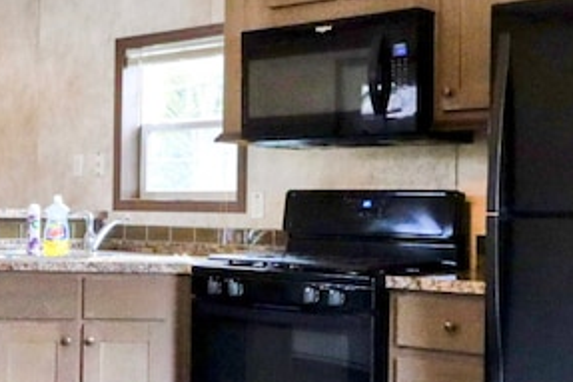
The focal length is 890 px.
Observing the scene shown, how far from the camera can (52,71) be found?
4341mm

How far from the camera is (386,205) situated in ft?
10.2

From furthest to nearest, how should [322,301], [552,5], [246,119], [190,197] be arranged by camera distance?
[190,197] > [246,119] > [322,301] > [552,5]

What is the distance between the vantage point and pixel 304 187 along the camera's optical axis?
3463mm

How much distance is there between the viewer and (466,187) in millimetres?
3083

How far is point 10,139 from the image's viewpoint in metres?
4.50

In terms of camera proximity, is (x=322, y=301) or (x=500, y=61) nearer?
(x=500, y=61)

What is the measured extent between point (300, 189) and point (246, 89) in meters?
0.47

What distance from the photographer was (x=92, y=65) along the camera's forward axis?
4.18m

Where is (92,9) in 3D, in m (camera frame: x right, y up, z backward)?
(-0.92, 0.86, -4.17)

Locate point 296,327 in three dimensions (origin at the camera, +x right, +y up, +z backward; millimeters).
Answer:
(29, -419, -2737)

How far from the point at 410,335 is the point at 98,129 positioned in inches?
83.3

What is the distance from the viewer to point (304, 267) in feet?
8.97

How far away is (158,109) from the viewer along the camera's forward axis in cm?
403

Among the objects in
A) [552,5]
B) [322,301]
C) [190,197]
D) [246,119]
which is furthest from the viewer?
[190,197]

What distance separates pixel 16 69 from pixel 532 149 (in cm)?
309

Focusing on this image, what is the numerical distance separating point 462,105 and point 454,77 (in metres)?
0.10

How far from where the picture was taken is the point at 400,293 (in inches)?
103

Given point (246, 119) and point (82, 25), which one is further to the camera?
point (82, 25)

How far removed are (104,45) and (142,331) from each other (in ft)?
5.36

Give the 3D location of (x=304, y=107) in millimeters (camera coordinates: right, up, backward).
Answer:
(60, 289, -3068)

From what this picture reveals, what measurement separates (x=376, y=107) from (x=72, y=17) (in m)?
1.97

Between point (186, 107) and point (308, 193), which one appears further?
point (186, 107)
